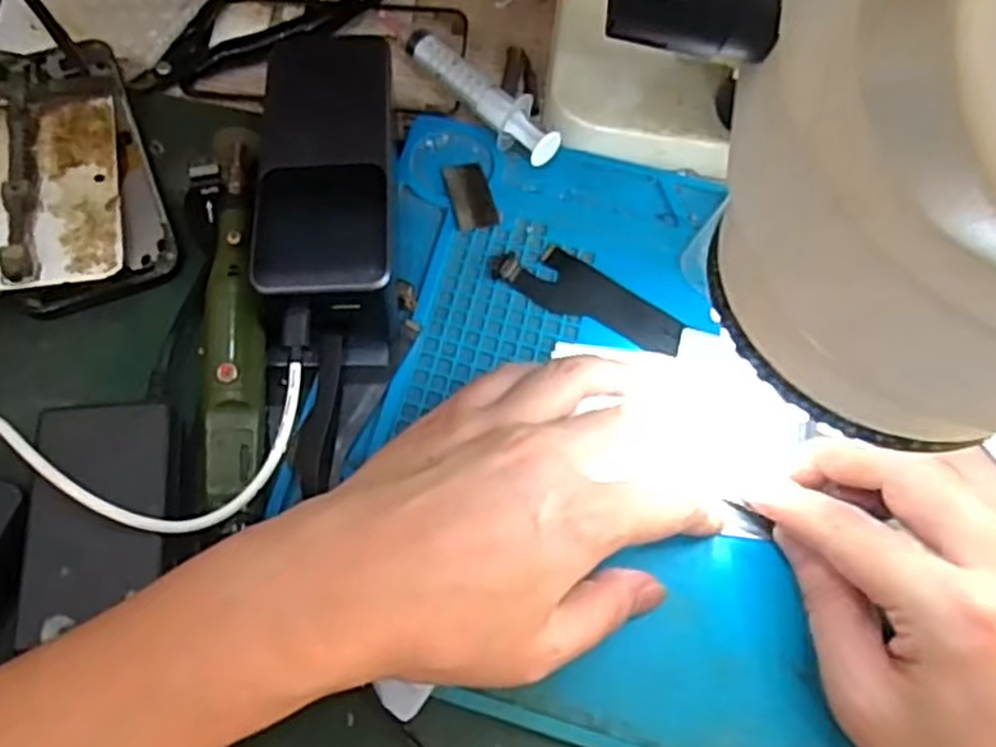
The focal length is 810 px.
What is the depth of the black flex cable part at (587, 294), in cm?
35.3
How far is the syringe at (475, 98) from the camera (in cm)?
39.0
